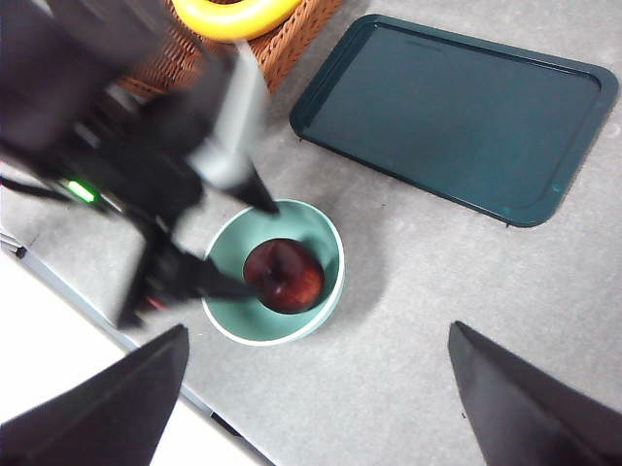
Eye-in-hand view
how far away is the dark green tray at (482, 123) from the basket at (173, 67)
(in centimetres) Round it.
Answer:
36 centimetres
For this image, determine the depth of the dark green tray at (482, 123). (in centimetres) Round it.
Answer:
39 centimetres from the camera.
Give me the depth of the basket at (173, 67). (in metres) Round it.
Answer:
Estimated at 0.53 metres.
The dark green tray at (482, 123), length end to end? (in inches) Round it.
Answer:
I make the dark green tray at (482, 123) about 10 inches.
